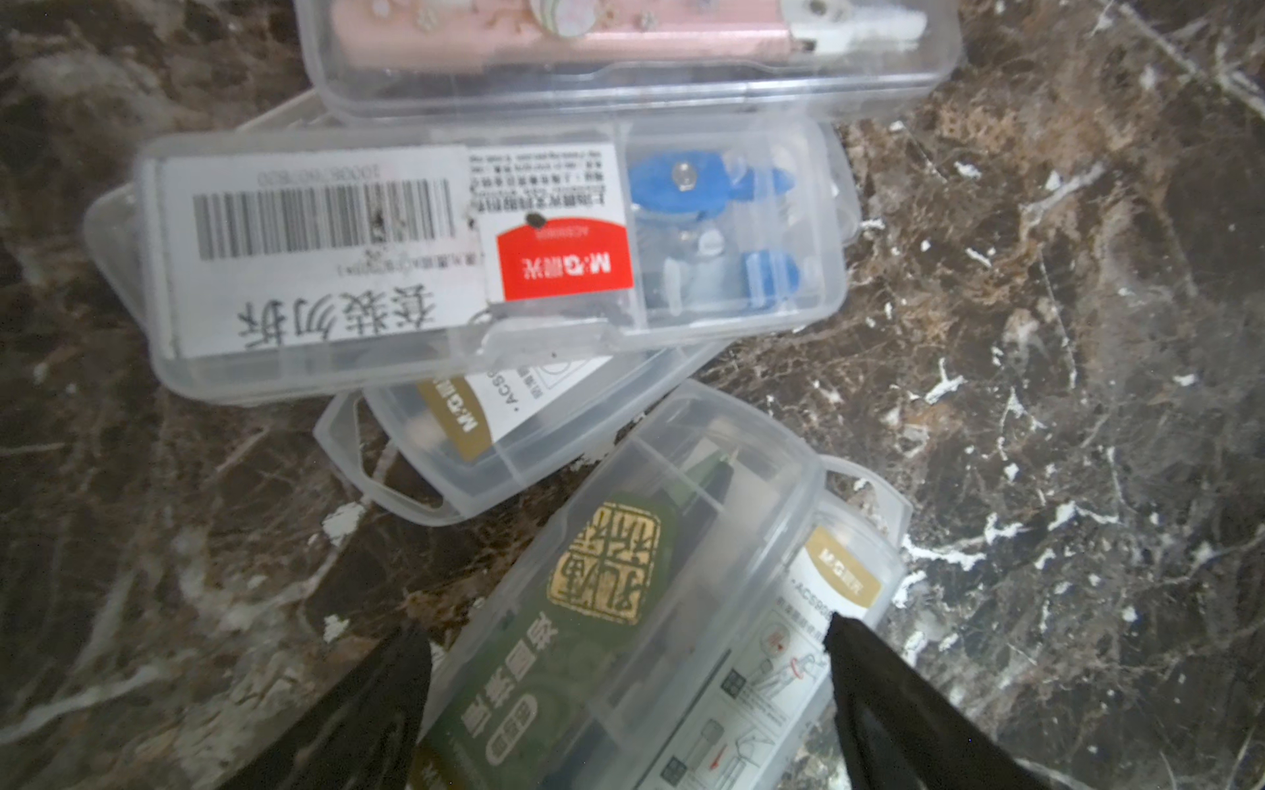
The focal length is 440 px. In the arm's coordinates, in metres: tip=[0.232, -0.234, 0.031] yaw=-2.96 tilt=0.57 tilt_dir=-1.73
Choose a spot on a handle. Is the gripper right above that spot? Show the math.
Handle: at (336, 432)
Spot straight below the gripper: (610, 604)
Error right in the picture ≈ -0.066 m
Error up in the picture ≈ 0.043 m
Picture right, in the arm's axes = (cos(yaw), sin(yaw)) = (cos(-2.96), sin(-2.96)) = (-0.984, -0.181)
Picture up, in the arm's axes = (-sin(yaw), cos(yaw)) = (0.181, -0.984)
Move = error right * picture right + error up * picture up = -0.066 * (-0.984, -0.181) + 0.043 * (0.181, -0.984) = (0.073, -0.030) m
New position = tip + move = (0.232, -0.234) + (0.073, -0.030) = (0.305, -0.264) m
Distance to move = sqrt(0.073^2 + (-0.030)^2) = 0.079 m
Lined up (within 0.02 m)? 0.079 >= 0.02, so no
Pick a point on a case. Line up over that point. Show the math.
Case: at (740, 218)
Spot straight below the gripper: (610, 604)
Error right in the picture ≈ 0.021 m
Error up in the picture ≈ 0.085 m
Picture right, in the arm's axes = (cos(yaw), sin(yaw)) = (cos(-2.96), sin(-2.96)) = (-0.984, -0.181)
Picture up, in the arm's axes = (-sin(yaw), cos(yaw)) = (0.181, -0.984)
Move = error right * picture right + error up * picture up = 0.021 * (-0.984, -0.181) + 0.085 * (0.181, -0.984) = (-0.005, -0.087) m
New position = tip + move = (0.232, -0.234) + (-0.005, -0.087) = (0.227, -0.321) m
Distance to move = sqrt((-0.005)^2 + (-0.087)^2) = 0.087 m
Already lined up (within 0.02 m)? 0.087 >= 0.02, so no
